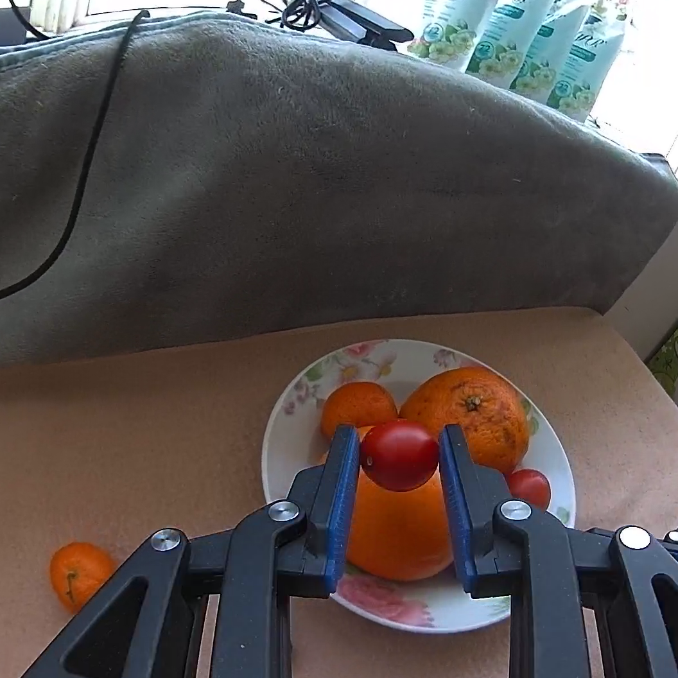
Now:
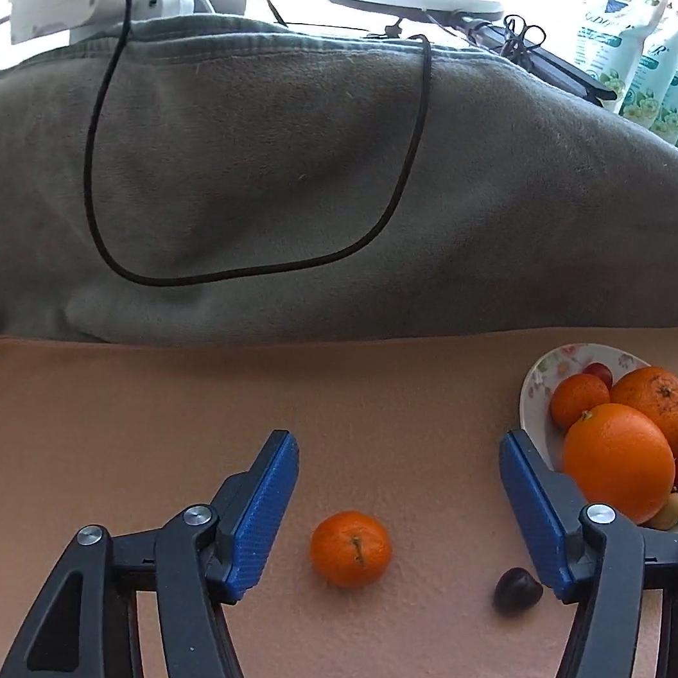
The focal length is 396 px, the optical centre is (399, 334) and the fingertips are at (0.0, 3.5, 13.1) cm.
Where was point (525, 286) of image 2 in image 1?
[283, 279]
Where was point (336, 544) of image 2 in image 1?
[59, 578]
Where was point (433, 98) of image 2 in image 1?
[124, 82]
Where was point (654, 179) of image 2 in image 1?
[456, 128]
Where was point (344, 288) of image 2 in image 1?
[67, 306]
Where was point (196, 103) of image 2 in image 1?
out of view
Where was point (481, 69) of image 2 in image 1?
[186, 33]
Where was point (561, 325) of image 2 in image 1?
[368, 317]
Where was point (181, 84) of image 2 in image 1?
out of view
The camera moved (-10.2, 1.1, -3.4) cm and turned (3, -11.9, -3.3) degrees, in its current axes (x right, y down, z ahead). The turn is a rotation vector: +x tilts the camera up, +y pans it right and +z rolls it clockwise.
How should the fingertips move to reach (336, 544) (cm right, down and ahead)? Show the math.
In image 1: (59, 578)
Lens distortion: too large to triangulate
Depth ≈ 15.1 cm
Right of the camera ≈ -2.7 cm
Down from the camera ≈ 9.0 cm
From the fingertips = (right, down, depth) − fingertips = (-2.7, 9.0, 15.1) − (0.0, 3.5, 13.1) = (-2.7, 5.5, 2.0) cm
Would closing now pinch that exact spot? no
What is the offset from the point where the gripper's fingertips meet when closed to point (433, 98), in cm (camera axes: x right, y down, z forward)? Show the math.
In image 1: (124, 82)
Lens distortion: too large to triangulate
Depth ≈ 17.0 cm
Right of the camera ≈ 1.7 cm
Down from the camera ≈ -11.6 cm
From the fingertips = (right, down, depth) − fingertips = (1.7, -11.6, 17.0) − (0.0, 3.5, 13.1) = (1.7, -15.1, 3.9) cm
Would closing now pinch that exact spot? no
